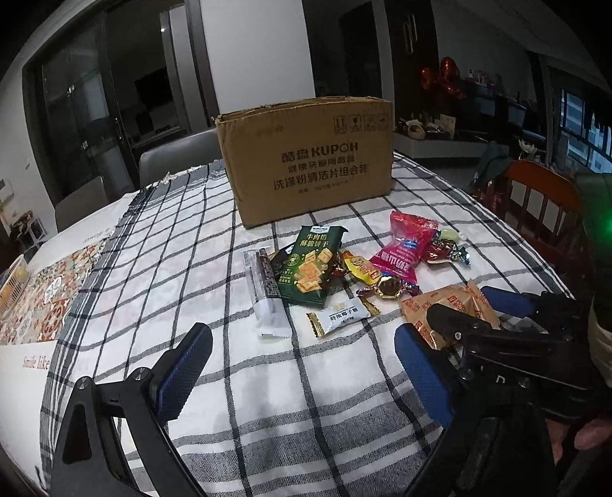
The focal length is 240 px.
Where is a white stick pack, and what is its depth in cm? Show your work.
Pixel: (264, 290)
Opposite edges: (251, 298), (278, 291)
Size in pixels = sqrt((278 - 251)**2 + (298 - 291)**2) = 28 px
True size ~ 2.6 cm
Depth = focal length * true size / size in pixels = 240 * 2.6 / 28 = 22.3 cm
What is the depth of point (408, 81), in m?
1.771
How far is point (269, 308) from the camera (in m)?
0.197
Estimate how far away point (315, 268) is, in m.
0.212
